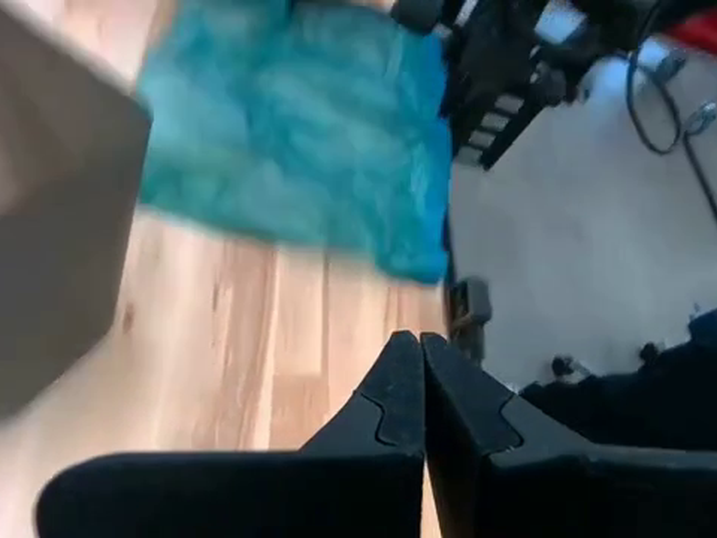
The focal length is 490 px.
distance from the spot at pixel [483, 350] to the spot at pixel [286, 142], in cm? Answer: 31.0 cm
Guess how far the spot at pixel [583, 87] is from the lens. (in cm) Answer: 80.4 cm
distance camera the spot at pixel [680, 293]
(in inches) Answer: 72.3 in
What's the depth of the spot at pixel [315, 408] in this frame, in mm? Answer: 440 mm
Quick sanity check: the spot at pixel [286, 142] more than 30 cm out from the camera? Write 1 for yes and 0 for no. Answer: 1
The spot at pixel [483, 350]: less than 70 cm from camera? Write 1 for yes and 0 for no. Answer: 1
